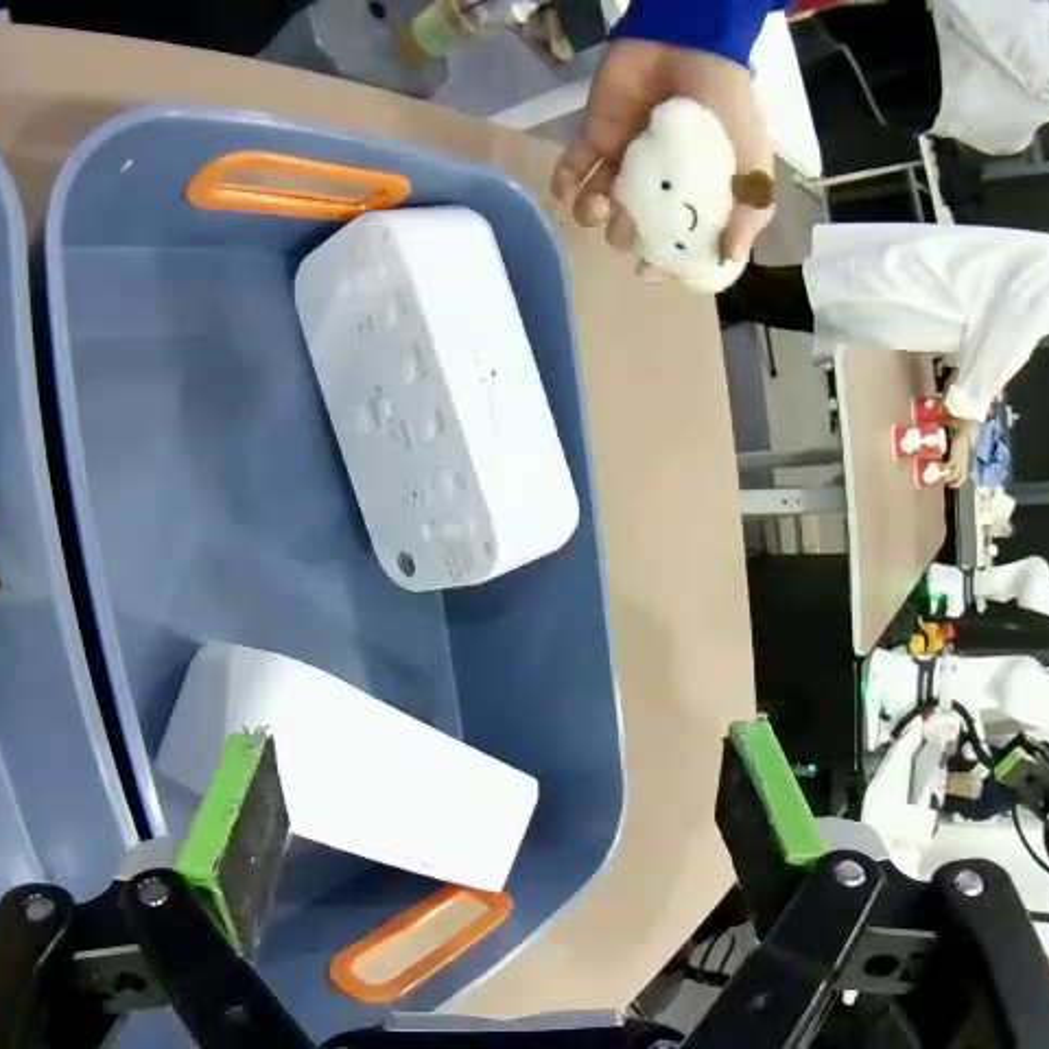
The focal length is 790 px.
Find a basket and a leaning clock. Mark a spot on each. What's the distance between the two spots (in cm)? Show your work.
Basket: at (224, 547), depth ≈ 27.8 cm
Leaning clock: at (431, 396), depth ≈ 26.6 cm
Gap in the image plane ≈ 9.3 cm
Depth gap = 27.8 − 26.6 = 1.2 cm
Total distance = √(gap in the image plane² + depth gap²) = √(9.3² + 1.2²) = 9.4 cm
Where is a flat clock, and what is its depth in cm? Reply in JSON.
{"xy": [352, 772], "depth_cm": 22.5}
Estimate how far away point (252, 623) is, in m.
0.287
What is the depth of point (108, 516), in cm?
24.2
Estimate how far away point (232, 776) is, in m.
0.123
